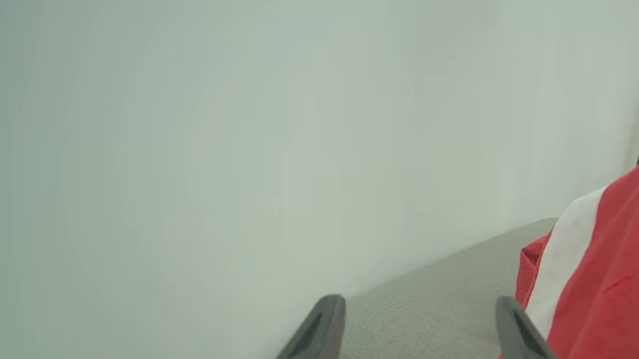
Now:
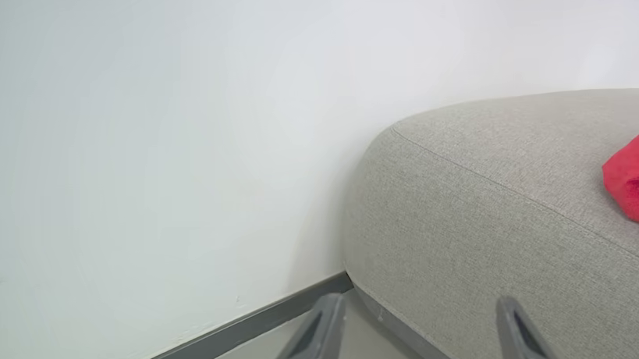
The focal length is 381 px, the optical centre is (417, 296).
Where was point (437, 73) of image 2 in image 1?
[350, 264]
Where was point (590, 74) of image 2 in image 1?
[496, 217]
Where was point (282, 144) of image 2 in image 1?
out of view
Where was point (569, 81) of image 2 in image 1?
[478, 229]
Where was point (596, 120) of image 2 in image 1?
[488, 290]
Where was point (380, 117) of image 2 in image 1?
[302, 313]
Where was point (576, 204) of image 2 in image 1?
out of view
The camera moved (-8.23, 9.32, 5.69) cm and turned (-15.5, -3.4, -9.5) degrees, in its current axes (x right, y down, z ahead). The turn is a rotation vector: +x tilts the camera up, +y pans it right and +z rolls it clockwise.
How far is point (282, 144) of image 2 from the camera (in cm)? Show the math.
In image 1: out of view, so can't triangulate
Depth by eye ≈ 45.9 cm
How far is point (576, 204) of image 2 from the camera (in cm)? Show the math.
In image 1: out of view, so can't triangulate
Depth by eye ≈ 35.4 cm
